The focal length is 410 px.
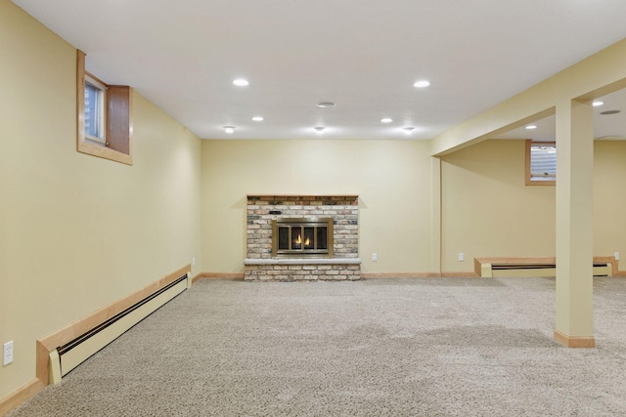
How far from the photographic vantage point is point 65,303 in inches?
116

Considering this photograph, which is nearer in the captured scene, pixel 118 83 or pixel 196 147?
pixel 118 83

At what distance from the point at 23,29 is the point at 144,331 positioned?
2.70m

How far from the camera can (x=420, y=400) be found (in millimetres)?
2516

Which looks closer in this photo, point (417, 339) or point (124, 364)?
point (124, 364)

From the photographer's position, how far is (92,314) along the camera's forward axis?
10.8 feet

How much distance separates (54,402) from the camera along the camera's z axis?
2498mm

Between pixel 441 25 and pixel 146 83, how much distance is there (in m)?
2.75

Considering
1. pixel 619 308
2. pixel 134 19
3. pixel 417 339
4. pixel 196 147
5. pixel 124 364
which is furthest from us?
pixel 196 147

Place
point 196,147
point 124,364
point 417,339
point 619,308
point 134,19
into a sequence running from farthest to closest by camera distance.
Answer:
point 196,147 > point 619,308 > point 417,339 > point 124,364 > point 134,19

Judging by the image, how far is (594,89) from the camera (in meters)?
3.12

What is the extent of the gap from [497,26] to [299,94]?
2.06 m

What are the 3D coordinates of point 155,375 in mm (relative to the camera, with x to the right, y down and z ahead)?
(-1116, 1181, 2898)

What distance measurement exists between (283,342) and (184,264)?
9.42 feet

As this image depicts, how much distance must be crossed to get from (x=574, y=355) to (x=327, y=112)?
11.5ft

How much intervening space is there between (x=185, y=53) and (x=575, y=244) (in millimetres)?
3514

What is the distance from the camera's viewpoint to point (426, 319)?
14.4ft

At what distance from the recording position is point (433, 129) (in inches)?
242

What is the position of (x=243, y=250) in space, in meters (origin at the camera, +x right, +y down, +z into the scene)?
(-1.20, 0.72, 7.04)

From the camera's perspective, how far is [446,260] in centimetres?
717

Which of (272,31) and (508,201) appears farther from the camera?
(508,201)

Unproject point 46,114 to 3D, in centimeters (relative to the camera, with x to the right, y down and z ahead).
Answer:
(-177, -62, 272)

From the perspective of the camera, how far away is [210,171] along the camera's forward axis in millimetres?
7039
